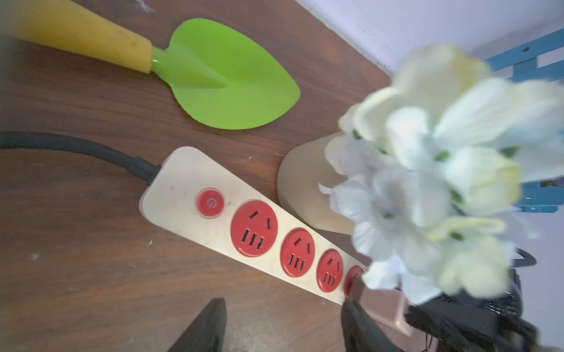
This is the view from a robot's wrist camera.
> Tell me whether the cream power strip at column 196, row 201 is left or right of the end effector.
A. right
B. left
B.
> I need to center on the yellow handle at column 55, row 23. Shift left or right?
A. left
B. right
A.
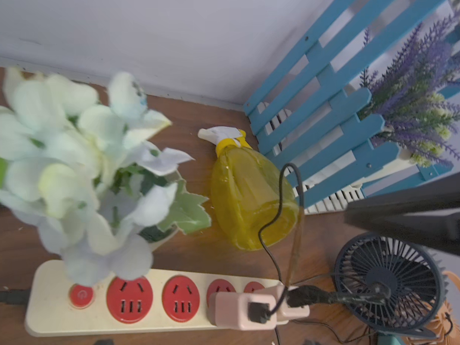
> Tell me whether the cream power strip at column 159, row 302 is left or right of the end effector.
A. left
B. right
A.
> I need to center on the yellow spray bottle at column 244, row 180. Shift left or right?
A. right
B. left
A.
